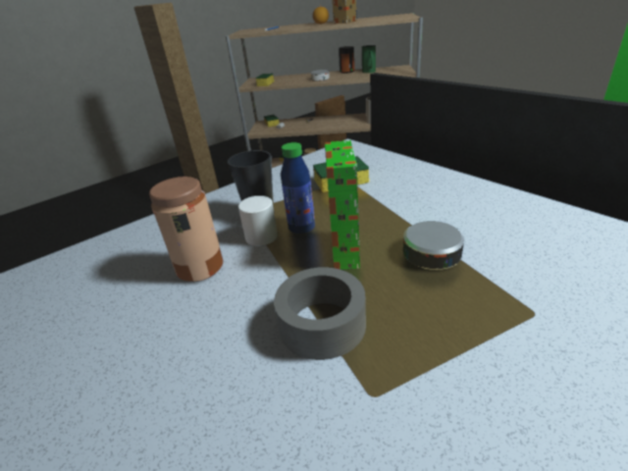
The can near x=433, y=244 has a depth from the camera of 53.7 cm.
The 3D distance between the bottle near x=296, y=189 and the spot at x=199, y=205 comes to 16.1 cm.
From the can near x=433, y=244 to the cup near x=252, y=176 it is 31.3 cm.
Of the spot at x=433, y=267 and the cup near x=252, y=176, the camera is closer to the spot at x=433, y=267.
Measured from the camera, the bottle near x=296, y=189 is 61.2 cm away.
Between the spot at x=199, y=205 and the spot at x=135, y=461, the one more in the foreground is the spot at x=135, y=461.
